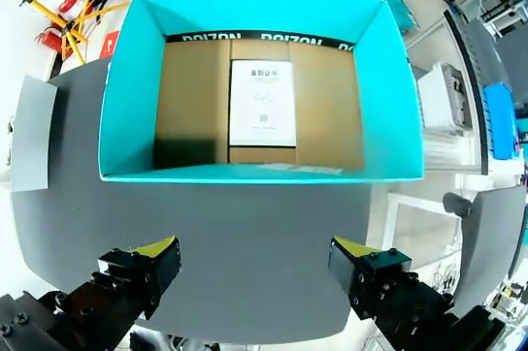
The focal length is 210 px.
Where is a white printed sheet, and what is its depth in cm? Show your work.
Location: (262, 103)
Edge pixels: (230, 103), (294, 103)
Span in pixels = 294 - 230 = 64 px
Physical span ≈ 11.4 cm
Depth = focal length · physical span / span in pixels = 210 · 11.4 / 64 = 37.4 cm
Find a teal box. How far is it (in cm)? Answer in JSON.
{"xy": [129, 85], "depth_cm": 23.9}
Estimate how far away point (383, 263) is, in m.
0.068
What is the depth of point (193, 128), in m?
0.344
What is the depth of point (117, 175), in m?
0.223
